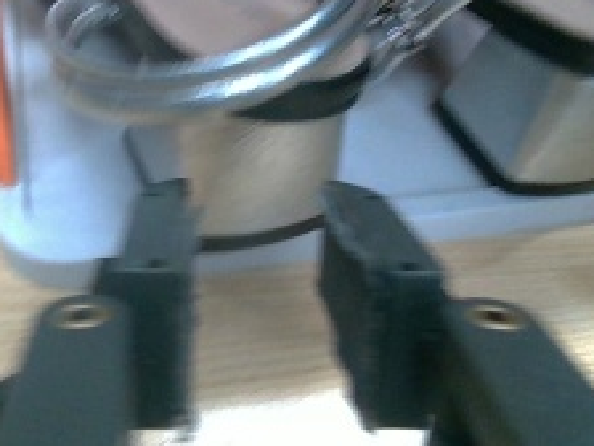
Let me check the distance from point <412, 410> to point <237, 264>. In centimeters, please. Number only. 8.7
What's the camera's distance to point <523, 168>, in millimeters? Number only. 191
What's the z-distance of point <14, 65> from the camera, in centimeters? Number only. 19.1
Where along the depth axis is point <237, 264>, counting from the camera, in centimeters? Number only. 16.3
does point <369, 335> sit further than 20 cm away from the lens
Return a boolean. false
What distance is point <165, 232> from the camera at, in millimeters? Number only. 89
